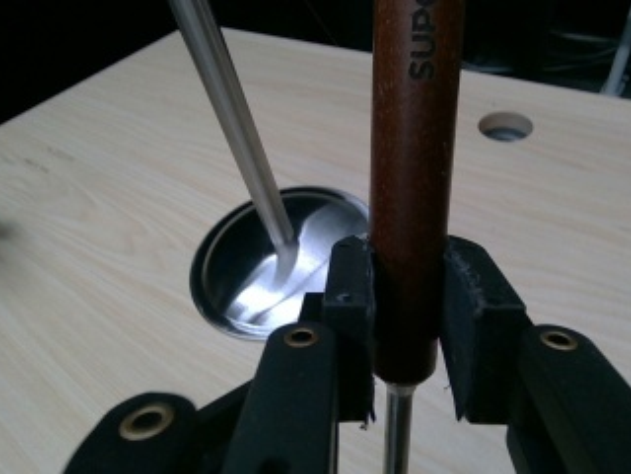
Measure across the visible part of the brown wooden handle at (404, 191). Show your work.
True span ≈ 1.6 cm
Endpoints: (370, 190), (447, 193)
Span in the image = √((447 - 370)² + (193 - 190)²) = 77 px
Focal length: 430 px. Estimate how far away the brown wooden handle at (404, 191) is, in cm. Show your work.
Depth = focal length × true span / span in the image = 430 × 1.6 / 77 = 8.9 cm
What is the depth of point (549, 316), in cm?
26.0
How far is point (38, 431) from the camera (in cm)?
25.9
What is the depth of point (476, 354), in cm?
7.3
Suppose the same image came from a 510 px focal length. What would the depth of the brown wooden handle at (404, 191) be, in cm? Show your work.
Depth = focal length × true span / span in the image = 510 × 1.6 / 77 = 10.6 cm
